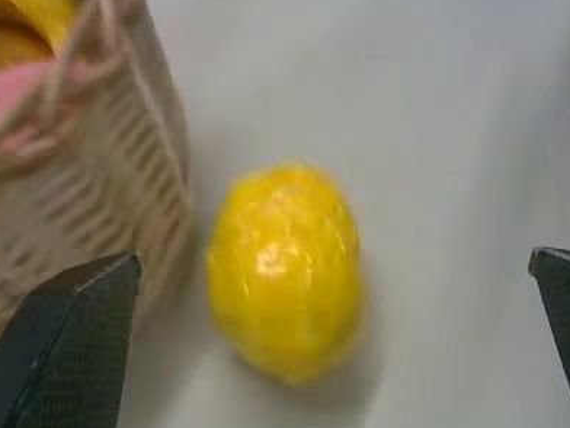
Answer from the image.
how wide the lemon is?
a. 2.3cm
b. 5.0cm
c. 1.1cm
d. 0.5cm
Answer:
b. 5.0cm
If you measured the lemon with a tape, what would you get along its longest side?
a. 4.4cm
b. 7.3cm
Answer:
b. 7.3cm
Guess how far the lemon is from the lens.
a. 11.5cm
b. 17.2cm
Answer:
b. 17.2cm
